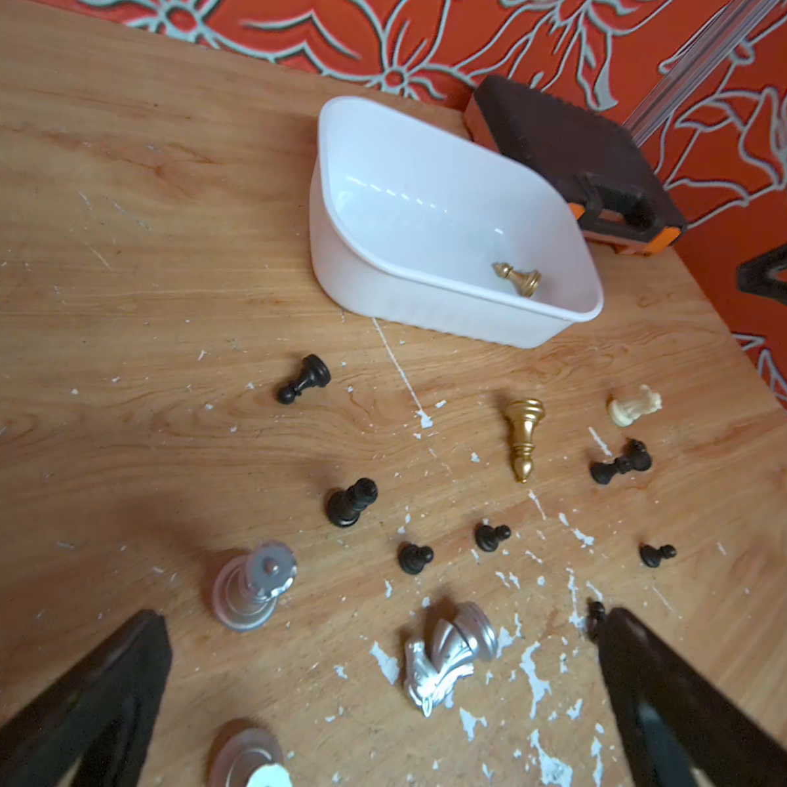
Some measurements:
How far are the tips of the gripper jaws from the small gold pawn @ column 524, row 411?
1. 435 mm
2. 1287 mm
3. 253 mm
4. 748 mm
Answer: 3. 253 mm
In which direction and by how much should the end effector translate sideways to align with the black pawn @ column 349, row 501?
Answer: left by 16 mm
How far is the black pawn @ column 349, row 501 in front of your fingers, counting only the direction they point?
1. 560 mm
2. 257 mm
3. 118 mm
Answer: 3. 118 mm
